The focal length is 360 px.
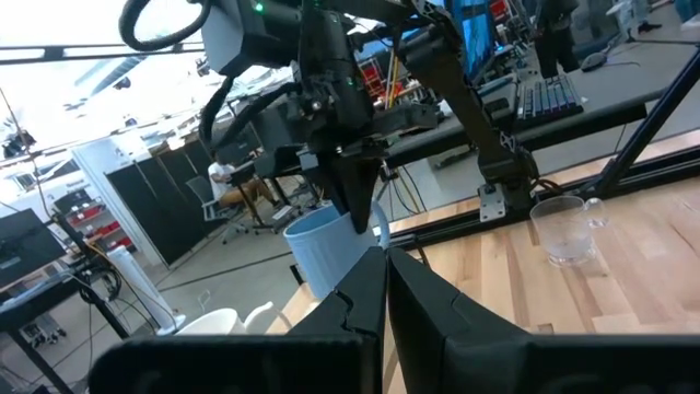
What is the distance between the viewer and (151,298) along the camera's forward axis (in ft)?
10.918

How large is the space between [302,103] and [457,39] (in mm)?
345

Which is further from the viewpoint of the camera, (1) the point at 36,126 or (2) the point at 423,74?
(1) the point at 36,126

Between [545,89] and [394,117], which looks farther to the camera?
[545,89]

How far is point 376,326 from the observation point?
0.061 meters

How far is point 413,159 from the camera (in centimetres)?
112.8

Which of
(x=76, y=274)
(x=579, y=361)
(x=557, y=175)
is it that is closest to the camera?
(x=579, y=361)

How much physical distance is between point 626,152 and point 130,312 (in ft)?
12.570

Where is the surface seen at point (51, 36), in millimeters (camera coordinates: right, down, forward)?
(-2351, -1280, 2739)

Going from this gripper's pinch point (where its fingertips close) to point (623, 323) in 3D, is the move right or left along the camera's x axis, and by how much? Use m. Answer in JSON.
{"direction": "right", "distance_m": 0.298}

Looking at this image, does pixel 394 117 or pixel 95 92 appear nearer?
pixel 394 117

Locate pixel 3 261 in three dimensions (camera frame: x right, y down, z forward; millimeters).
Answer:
(-2312, 400, 2325)

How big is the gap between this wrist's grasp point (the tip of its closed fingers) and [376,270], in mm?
24

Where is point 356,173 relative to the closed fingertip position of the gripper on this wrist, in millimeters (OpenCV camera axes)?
(-7, -44, 214)

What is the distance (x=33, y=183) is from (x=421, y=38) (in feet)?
15.670

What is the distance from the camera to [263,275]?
3.524m

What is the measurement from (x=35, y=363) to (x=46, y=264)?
681mm

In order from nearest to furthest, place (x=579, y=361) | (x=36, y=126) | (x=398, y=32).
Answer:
(x=579, y=361)
(x=398, y=32)
(x=36, y=126)

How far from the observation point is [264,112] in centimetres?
28.3

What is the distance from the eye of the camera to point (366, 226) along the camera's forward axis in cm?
34.1

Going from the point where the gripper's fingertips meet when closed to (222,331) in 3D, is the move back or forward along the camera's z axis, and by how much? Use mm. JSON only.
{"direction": "forward", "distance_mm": 187}

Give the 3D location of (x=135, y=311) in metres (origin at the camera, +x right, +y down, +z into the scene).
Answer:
(-2.036, 1.035, 3.280)

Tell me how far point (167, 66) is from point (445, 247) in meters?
5.338

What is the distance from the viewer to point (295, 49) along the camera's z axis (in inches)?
11.70

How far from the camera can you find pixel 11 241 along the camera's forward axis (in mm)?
2389

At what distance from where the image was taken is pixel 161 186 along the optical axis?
4.902 metres

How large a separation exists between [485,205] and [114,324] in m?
3.253
